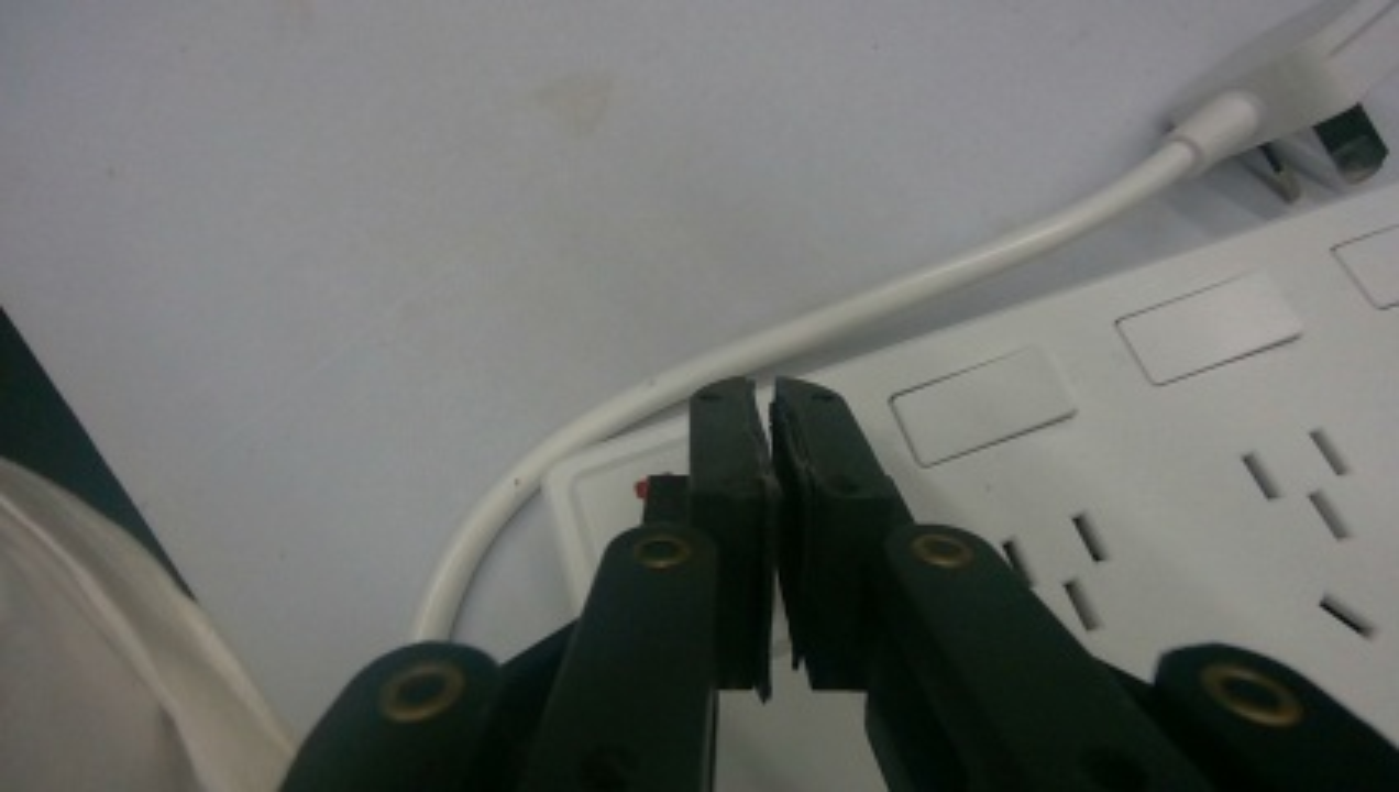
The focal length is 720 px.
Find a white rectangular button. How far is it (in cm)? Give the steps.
Position in the image: (998, 400)
Opposite edges: (905, 433), (1057, 378)
Apparent span = sqrt((1057 - 905)**2 + (433 - 378)**2) = 162 px
Actual span ~ 2.9 cm
Depth = focal length * actual span / apparent span = 720 * 2.9 / 162 = 12.9 cm
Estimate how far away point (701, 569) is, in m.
0.069
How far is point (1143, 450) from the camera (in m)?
0.122
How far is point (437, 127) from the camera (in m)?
0.187
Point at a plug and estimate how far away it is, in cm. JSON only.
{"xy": [1308, 67], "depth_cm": 13.8}
